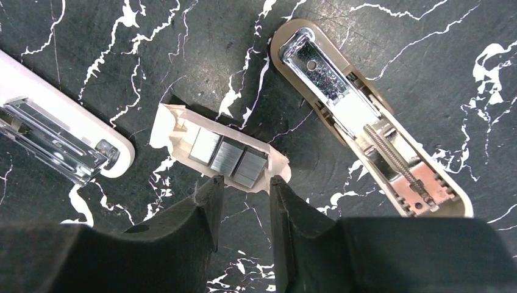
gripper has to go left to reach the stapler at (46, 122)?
Yes
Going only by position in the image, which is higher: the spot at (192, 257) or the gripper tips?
The gripper tips
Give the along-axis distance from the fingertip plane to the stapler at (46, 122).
2.1 centimetres
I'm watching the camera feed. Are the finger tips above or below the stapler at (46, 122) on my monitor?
Below
